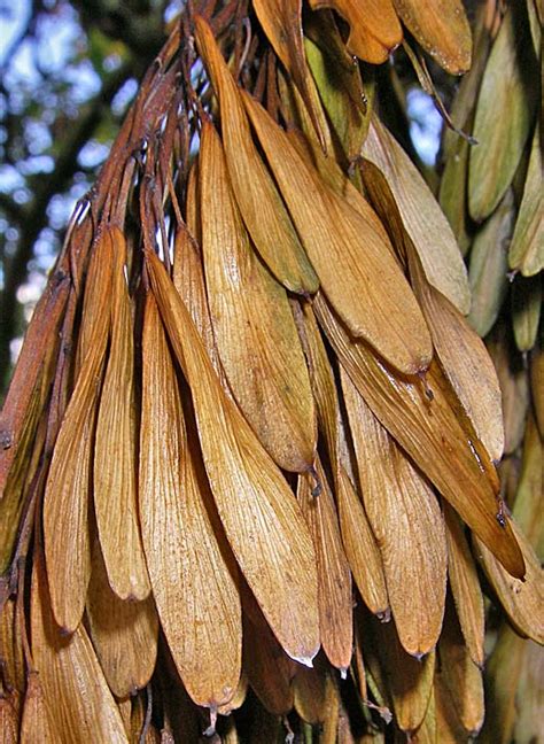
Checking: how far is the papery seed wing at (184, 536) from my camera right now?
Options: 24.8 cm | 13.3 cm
13.3 cm
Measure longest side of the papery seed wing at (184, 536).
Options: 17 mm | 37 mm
37 mm
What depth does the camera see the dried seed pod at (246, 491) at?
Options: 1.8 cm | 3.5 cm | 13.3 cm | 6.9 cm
13.3 cm
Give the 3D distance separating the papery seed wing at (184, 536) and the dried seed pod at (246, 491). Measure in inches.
0.3 in.
